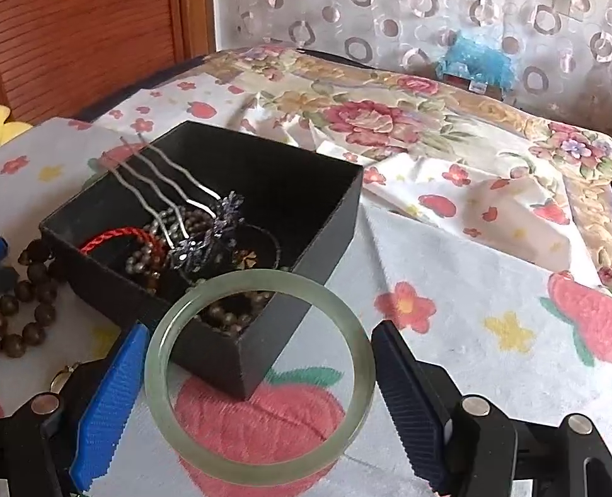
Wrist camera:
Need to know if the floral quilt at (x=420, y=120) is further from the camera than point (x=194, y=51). no
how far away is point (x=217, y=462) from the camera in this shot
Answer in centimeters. I'd say 9.4 centimeters.
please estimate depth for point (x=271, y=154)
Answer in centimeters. 22.6 centimeters from the camera.
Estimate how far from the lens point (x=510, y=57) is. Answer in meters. Approximately 1.542 meters.
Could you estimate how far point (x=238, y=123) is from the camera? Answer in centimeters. I'd say 88.7 centimeters.
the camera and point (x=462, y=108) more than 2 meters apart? no
